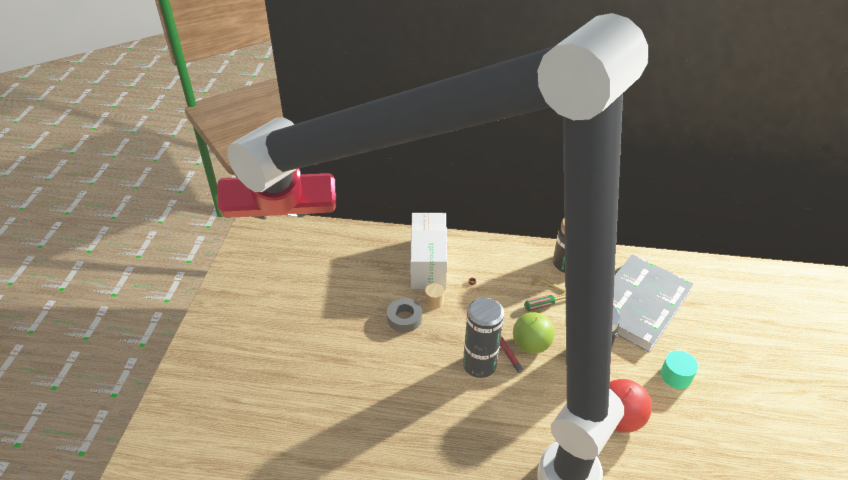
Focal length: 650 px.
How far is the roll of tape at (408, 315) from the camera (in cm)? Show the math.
True span ≈ 5.6 cm
Edge pixels: (387, 315), (421, 315)
Span in pixels = 421 - 387 = 34 px
Depth = focal length * true span / span in pixels = 650 * 5.6 / 34 = 107.1 cm
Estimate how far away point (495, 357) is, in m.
0.99
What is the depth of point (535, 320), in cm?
101.7
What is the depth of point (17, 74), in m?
3.10
